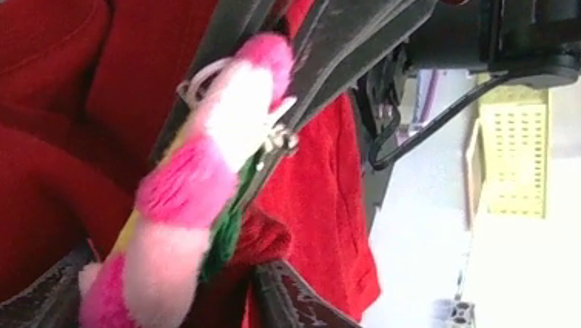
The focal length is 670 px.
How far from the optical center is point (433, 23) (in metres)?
0.485

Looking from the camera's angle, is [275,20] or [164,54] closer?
[275,20]

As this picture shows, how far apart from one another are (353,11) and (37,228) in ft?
0.253

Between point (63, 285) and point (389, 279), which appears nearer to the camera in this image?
point (63, 285)

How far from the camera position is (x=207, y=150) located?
0.098 metres

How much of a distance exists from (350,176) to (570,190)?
77.8 centimetres

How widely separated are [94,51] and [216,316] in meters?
0.088

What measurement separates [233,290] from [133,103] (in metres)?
0.070

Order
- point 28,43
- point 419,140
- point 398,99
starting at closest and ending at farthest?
point 28,43
point 419,140
point 398,99

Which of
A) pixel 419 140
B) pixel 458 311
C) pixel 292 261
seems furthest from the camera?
pixel 458 311

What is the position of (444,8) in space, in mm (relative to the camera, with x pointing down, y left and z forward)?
(-108, -105, 479)

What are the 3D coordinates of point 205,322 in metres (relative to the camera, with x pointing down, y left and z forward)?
(0.030, 0.016, 0.123)

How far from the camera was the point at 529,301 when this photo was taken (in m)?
1.128

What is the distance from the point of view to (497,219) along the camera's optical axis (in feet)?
3.532

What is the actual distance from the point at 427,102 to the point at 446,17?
0.123m

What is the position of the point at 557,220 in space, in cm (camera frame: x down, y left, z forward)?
(9.0, -41.3, 109.9)

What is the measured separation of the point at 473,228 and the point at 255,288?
0.884m

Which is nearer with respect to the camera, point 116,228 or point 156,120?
point 116,228

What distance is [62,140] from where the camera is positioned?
16.7cm

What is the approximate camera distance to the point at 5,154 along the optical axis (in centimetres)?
13.0

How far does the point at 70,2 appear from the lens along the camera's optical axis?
0.560ft

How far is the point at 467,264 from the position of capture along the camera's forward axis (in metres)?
0.939

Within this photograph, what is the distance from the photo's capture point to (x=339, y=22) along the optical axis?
0.119 m
